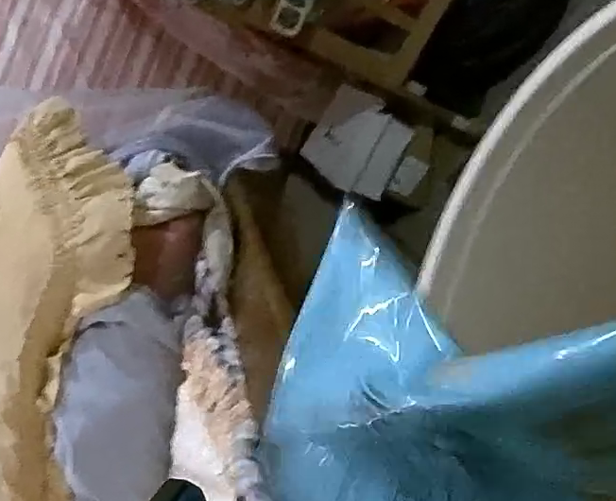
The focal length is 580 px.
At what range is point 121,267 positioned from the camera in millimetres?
551

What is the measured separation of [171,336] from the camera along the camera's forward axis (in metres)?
0.575

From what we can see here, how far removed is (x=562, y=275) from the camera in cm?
24.5

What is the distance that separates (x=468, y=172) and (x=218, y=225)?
41.7 cm

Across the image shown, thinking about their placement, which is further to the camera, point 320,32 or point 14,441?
point 320,32

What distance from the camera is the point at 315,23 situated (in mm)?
970

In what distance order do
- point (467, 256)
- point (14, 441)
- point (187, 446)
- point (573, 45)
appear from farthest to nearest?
point (14, 441) → point (187, 446) → point (467, 256) → point (573, 45)

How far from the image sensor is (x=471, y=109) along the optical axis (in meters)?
1.111

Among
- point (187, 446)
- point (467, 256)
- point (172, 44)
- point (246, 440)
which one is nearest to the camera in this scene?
point (467, 256)

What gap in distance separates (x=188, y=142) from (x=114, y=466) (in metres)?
0.463

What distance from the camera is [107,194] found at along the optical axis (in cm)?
58.9

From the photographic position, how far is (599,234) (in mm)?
240

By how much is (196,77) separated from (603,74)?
1533 millimetres

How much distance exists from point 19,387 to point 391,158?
2.702 ft

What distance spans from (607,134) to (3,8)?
5.613 feet

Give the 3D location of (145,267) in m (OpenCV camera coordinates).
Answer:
(-0.167, 0.015, 0.583)

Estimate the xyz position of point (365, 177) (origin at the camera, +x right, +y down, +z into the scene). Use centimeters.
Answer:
(11.2, -14.7, 117.0)

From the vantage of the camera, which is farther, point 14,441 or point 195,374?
point 14,441

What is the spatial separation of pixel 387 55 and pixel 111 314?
70.5cm

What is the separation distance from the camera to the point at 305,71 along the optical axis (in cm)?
150.6

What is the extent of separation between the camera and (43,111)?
768 millimetres

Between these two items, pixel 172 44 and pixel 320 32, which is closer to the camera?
pixel 320 32

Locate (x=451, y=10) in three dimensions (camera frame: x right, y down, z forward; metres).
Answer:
(0.247, -0.459, 1.017)
